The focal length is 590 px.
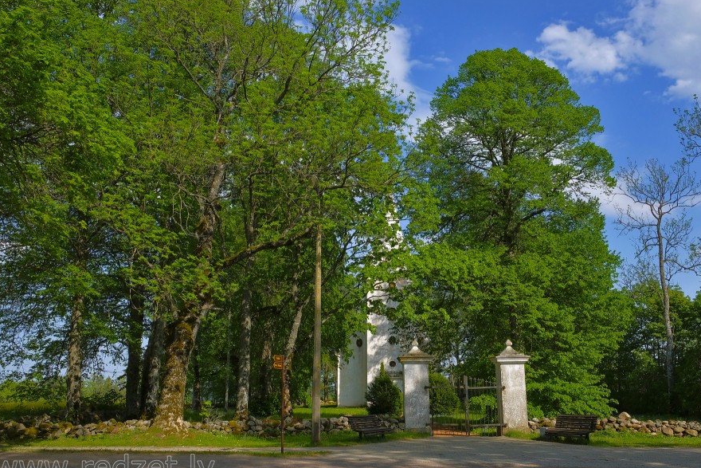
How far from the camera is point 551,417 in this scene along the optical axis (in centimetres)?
2172

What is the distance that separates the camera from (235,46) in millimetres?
19893

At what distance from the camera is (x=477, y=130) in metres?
25.2

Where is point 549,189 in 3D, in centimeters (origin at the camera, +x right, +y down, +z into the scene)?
(831, -186, 2443)

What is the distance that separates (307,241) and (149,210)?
6557 millimetres

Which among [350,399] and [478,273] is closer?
[478,273]

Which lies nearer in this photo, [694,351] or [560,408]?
[560,408]

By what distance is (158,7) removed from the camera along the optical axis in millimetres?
19012

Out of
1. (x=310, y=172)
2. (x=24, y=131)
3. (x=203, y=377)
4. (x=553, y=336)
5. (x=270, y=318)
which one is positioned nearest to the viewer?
(x=24, y=131)

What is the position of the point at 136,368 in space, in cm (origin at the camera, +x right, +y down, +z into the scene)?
(-871, 549, 2429)

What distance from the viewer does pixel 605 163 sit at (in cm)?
2520

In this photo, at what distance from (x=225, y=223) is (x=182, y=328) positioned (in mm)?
7084

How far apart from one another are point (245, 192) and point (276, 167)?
4.41 metres

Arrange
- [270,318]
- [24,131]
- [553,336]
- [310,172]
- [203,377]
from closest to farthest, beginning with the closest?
[24,131], [310,172], [553,336], [270,318], [203,377]

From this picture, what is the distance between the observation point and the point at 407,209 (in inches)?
865

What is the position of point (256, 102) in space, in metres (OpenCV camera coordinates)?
(-2.99, -4.17, 18.86)

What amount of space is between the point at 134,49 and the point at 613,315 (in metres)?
21.6

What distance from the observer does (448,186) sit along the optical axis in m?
26.2

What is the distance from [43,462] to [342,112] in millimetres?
12859

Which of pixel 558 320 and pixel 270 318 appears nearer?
pixel 558 320

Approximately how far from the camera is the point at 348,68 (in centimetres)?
2122

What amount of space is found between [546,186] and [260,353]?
17676mm

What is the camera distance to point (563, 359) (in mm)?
22055
